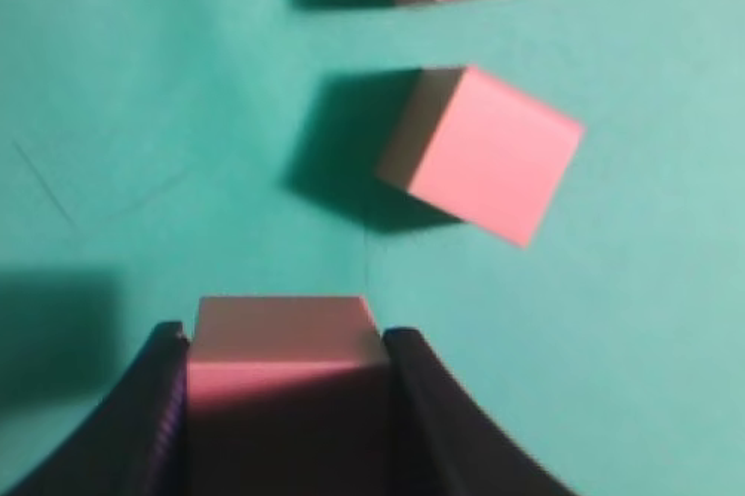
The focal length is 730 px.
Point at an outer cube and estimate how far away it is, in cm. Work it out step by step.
Position in the image: (285, 370)
Edge pixels: (189, 421), (385, 421)
Size in the image = 385 - 189 = 196 px
Physical size ≈ 2.8 cm
Depth = focal length × physical size / size in the image = 730 × 2.8 / 196 = 10.4 cm
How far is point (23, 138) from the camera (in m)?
0.17
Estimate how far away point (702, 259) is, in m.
0.20
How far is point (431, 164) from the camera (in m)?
0.16
